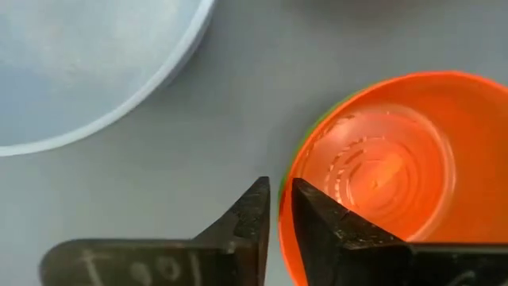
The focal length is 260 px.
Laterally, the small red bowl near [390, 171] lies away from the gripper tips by 0.062 m to the right.
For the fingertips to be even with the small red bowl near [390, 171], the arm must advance 0.027 m.
